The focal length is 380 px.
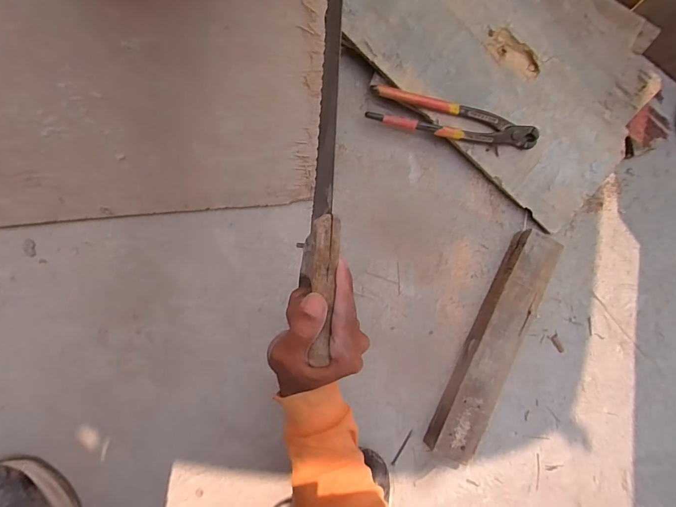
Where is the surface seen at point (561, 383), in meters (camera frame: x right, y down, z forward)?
(0.319, 0.185, 0.516)

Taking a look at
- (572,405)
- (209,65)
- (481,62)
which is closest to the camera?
(209,65)

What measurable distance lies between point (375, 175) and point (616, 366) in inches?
17.84

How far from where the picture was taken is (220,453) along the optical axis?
0.492 metres

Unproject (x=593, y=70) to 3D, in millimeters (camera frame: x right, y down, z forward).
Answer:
(341, -244, 477)

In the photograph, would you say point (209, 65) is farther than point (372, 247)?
No

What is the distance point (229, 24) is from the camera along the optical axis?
0.327 m

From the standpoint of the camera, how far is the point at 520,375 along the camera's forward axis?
0.512m

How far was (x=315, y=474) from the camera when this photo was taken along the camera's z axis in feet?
1.160

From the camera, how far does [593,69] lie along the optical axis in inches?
18.80

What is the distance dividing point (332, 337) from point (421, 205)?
10.78 inches

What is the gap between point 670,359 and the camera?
0.542 m

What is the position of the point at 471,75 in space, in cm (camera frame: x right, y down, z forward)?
(16.9, -22.5, 46.9)

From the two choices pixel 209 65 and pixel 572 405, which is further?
pixel 572 405

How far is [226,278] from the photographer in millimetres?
504

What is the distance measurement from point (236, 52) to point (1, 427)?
0.498 meters

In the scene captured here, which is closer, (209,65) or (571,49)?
(209,65)

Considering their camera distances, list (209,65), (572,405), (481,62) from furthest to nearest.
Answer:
1. (572,405)
2. (481,62)
3. (209,65)

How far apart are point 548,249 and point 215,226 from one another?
436mm

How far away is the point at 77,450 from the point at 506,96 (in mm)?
676

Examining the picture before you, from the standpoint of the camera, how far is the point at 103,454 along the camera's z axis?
1.597 feet

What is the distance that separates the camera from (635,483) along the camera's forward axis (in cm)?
51.1

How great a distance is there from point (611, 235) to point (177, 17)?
60.6cm
